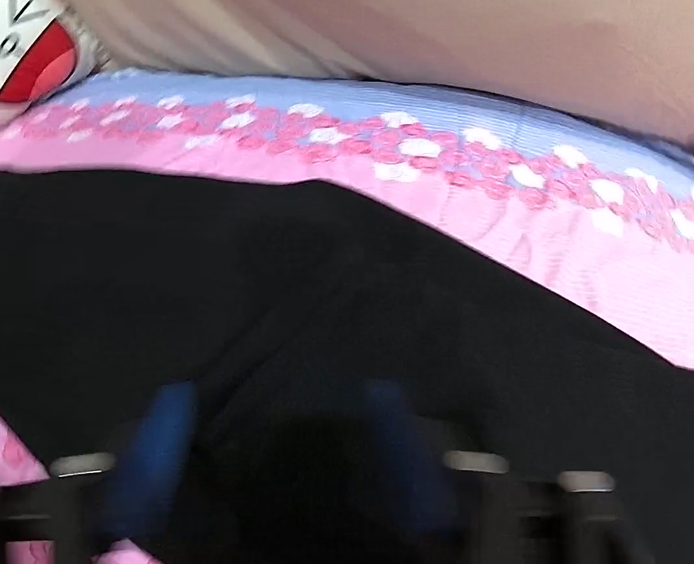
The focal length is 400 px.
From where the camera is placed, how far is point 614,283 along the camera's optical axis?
0.24 m

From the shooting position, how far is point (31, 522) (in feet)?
0.15

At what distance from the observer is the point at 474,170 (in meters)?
0.33

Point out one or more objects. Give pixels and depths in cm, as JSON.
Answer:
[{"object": "black pants", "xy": [282, 299], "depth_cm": 19.5}]

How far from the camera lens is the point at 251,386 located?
6.47 inches

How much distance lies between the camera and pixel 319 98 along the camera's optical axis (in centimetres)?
43.7

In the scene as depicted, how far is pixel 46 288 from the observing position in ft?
0.64

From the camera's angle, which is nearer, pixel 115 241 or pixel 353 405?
pixel 353 405

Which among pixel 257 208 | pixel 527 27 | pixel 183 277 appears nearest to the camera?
pixel 183 277

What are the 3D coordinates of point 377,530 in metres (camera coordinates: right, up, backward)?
(0.015, -0.090, -0.126)

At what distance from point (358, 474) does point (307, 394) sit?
4.1 centimetres

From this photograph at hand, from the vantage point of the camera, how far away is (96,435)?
14.1 centimetres

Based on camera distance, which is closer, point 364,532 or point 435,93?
point 364,532

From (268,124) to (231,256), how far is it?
0.750ft

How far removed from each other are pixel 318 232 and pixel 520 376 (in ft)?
0.44

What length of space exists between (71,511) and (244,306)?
145 millimetres

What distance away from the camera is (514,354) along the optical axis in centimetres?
18.2

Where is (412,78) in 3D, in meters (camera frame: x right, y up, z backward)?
(0.085, 0.238, -0.428)
